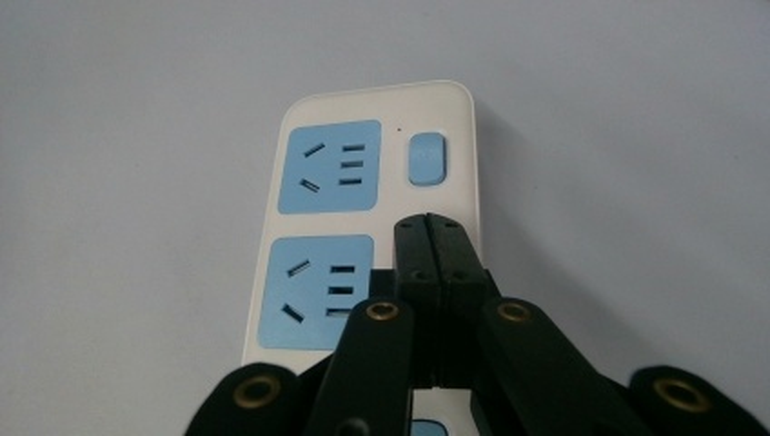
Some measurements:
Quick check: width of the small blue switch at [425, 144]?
about 1.1 centimetres
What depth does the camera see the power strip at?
about 13.0 centimetres
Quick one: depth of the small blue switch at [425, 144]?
about 12.6 centimetres
